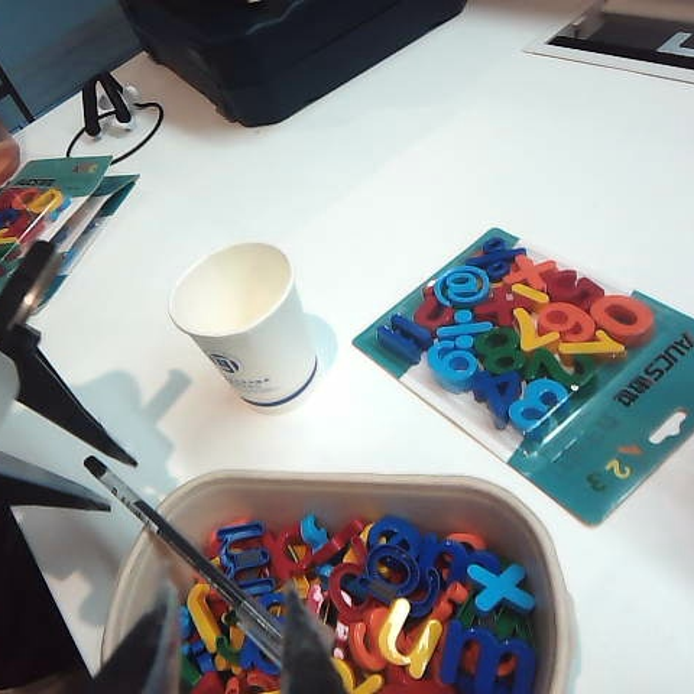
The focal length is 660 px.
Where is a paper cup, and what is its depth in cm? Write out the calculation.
Position in the image: (233, 302)
Opposite edges: (203, 260), (311, 380)
Size in the image = √((311 - 203)² + (380 - 260)²) = 161 px
Real size ≈ 9.6 cm
Depth = focal length × real size / size in the image = 660 × 9.6 / 161 = 39.4 cm
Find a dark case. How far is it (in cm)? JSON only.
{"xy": [262, 58], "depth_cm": 59.1}
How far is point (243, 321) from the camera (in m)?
0.408
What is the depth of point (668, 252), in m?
0.385
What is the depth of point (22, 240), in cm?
57.2
